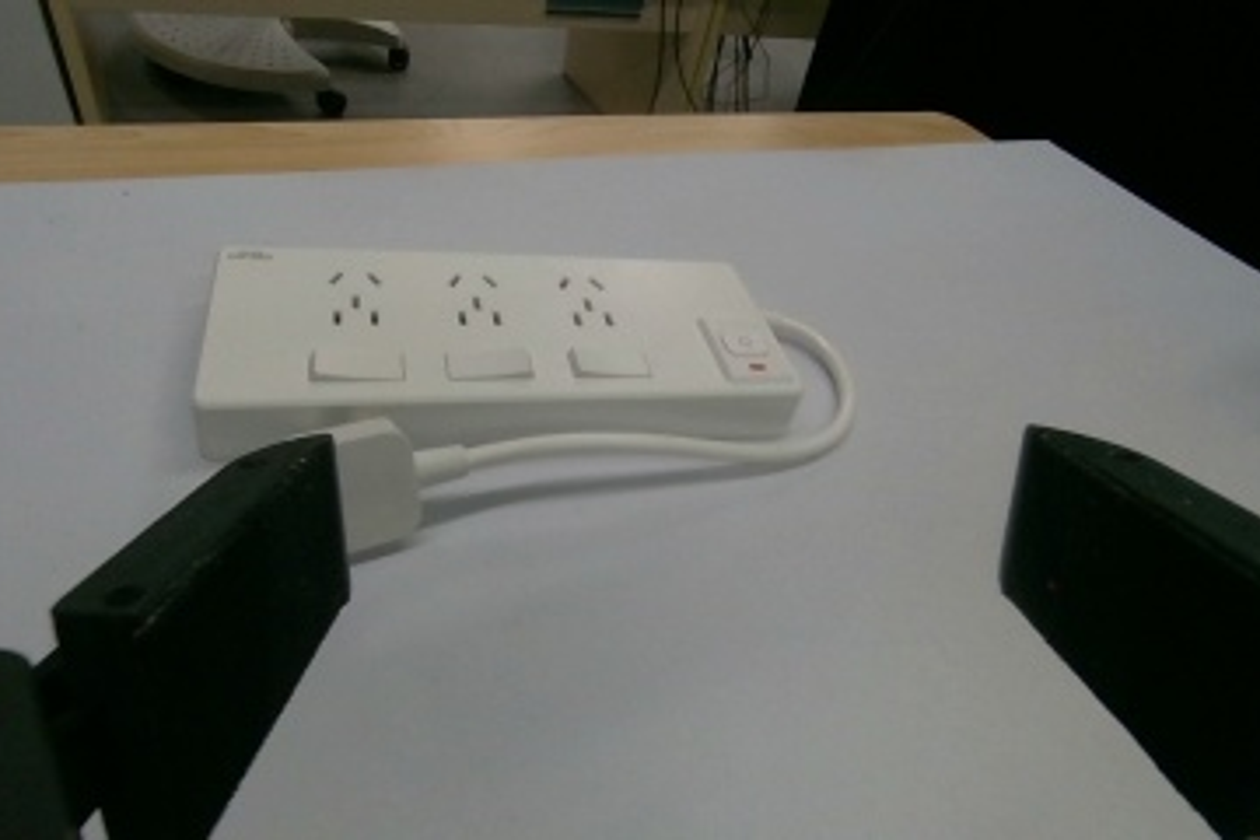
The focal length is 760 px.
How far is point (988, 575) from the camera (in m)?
0.275
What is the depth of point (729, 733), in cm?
21.4
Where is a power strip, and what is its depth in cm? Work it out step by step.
Location: (484, 348)
Edge pixels: (204, 353), (782, 353)
Size in the image = 782 − 204 = 578 px
Real size ≈ 20.8 cm
Distance from the camera = focal length × real size / size in the image = 760 × 20.8 / 578 = 27.3 cm
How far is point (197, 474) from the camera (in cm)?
24.0
